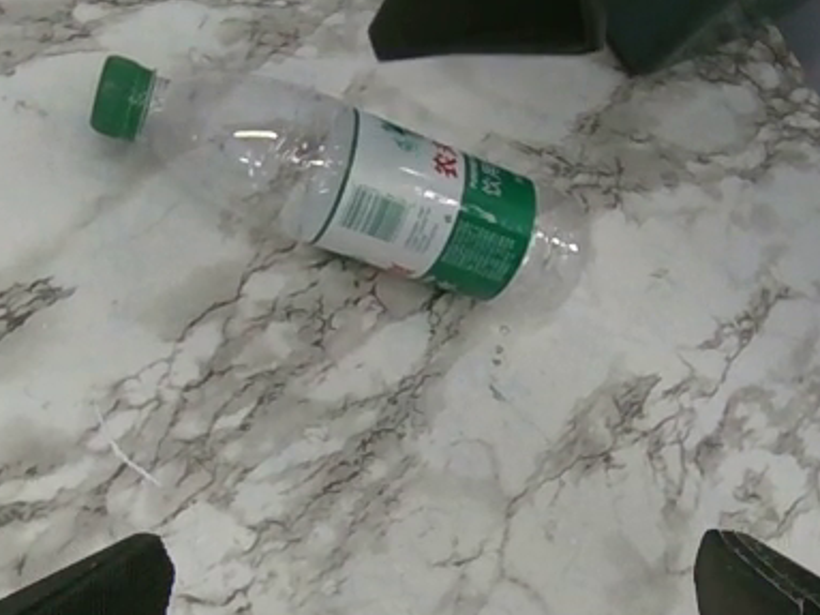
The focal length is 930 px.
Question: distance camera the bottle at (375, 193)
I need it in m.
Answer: 0.396 m, roughly.

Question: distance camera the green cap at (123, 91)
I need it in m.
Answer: 0.368 m, roughly.

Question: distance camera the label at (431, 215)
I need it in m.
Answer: 0.408 m, roughly.

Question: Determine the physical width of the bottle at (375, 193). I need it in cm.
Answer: Close to 5.9 cm.

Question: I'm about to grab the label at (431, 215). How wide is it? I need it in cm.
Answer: Maybe 6.0 cm.

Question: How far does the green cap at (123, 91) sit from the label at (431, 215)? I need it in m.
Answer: Roughly 0.134 m in a straight line.

